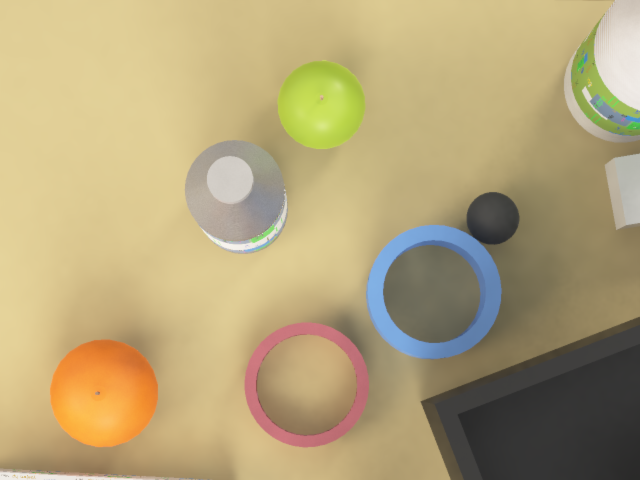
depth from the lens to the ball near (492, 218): 136 centimeters
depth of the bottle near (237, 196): 119 centimeters
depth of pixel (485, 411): 139 centimeters
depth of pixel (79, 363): 133 centimeters
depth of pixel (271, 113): 141 centimeters
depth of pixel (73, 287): 140 centimeters
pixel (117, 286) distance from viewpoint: 140 centimeters
